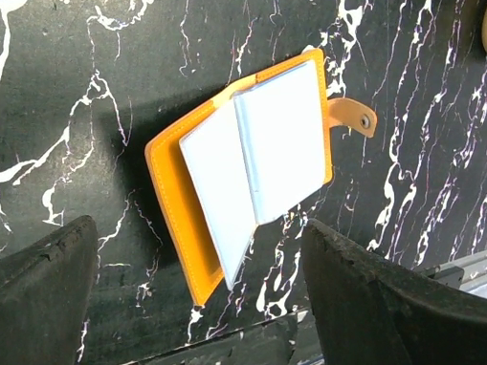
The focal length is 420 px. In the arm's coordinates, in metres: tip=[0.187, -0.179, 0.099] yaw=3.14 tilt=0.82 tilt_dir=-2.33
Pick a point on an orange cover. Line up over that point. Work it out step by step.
Orange cover: at (182, 209)
Spot straight below the gripper: (102, 167)
Error right in the image ≈ 0.026 m
Error up in the image ≈ -0.019 m
Image right, in the arm's axes = (cos(yaw), sin(yaw)) = (cos(3.14), sin(3.14)) = (-1.000, 0.002)
Image up, in the arm's axes = (-sin(yaw), cos(yaw)) = (-0.002, -1.000)
Move = error right · image right + error up · image up = 0.026 · (-1.000, 0.002) + (-0.019) · (-0.002, -1.000) = (-0.026, 0.019) m
New position = tip + move = (0.187, -0.179) + (-0.026, 0.019) = (0.161, -0.160) m
Length of the move = √((-0.026)² + 0.019²) = 0.032 m
Lined up before moving (within 0.02 m)? 0.032 ≥ 0.02, so no
